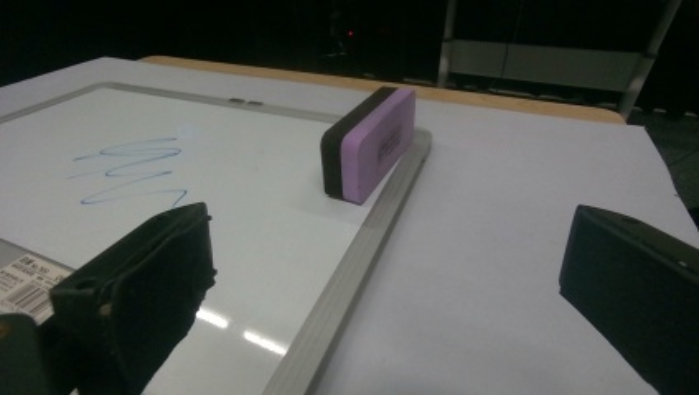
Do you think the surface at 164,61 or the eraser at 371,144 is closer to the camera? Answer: The eraser at 371,144.
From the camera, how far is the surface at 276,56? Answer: 1612 millimeters.
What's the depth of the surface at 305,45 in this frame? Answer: 1594 millimeters.
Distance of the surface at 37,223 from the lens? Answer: 248 millimeters.
